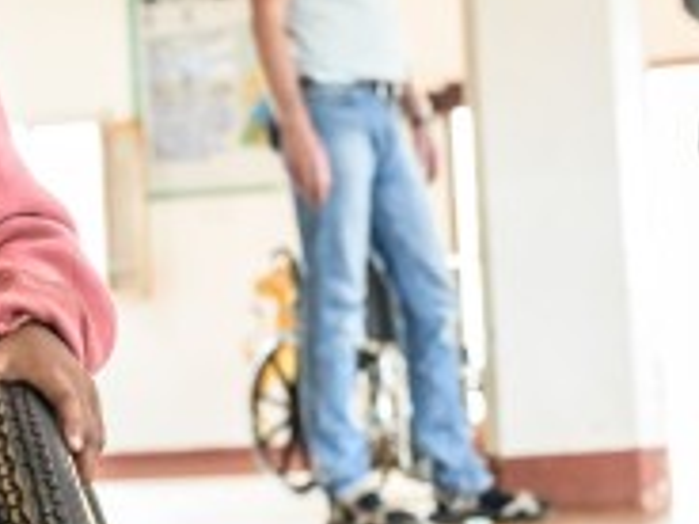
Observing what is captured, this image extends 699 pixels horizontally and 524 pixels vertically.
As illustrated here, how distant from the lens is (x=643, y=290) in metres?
4.56

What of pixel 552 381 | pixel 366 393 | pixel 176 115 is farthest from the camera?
pixel 176 115

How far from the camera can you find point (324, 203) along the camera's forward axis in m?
3.82

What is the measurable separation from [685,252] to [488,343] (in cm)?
640

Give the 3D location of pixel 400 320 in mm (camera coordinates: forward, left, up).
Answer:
(4050, -104, -125)

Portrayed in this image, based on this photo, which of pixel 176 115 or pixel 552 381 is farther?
pixel 176 115

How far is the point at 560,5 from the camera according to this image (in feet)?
14.8

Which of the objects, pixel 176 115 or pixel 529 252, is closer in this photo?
pixel 529 252

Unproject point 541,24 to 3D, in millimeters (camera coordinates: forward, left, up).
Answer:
(4508, -440, 555)

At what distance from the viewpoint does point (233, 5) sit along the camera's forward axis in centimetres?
1083

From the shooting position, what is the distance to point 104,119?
10978 mm

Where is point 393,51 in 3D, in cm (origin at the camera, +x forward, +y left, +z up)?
(401, -9, 44)

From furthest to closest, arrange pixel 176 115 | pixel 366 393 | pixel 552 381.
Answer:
1. pixel 176 115
2. pixel 366 393
3. pixel 552 381

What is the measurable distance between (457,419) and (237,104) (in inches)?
277

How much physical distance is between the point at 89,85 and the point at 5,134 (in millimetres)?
9953

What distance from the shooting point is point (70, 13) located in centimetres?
1101

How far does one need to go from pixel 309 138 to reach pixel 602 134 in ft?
3.04

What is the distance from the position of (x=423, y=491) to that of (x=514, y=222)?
1.88m

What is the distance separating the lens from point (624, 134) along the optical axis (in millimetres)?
4493

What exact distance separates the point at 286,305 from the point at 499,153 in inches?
149

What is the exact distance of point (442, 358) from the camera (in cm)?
395

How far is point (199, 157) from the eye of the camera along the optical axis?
10954 millimetres

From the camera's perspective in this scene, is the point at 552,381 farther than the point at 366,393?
No
